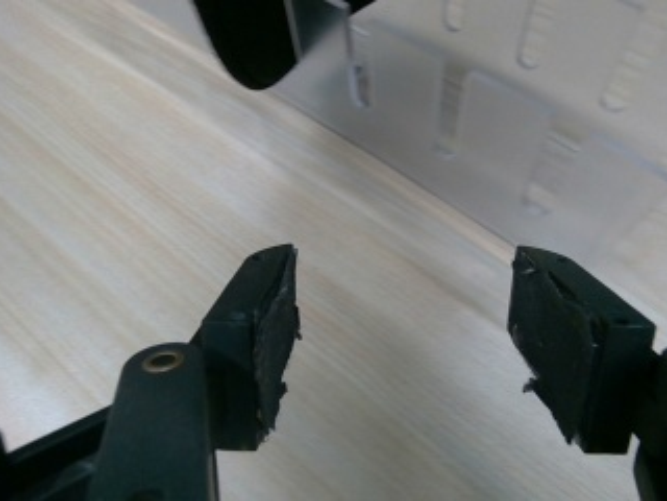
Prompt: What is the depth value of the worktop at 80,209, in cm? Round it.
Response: Approximately 20 centimetres

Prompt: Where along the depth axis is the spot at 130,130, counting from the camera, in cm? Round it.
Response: Approximately 22 centimetres

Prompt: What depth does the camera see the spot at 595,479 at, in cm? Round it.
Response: Approximately 14 centimetres

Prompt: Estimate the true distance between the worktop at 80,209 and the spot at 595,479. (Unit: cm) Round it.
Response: Approximately 22 centimetres

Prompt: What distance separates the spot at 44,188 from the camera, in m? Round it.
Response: Approximately 0.20 metres

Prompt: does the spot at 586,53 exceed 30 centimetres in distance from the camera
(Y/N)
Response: N

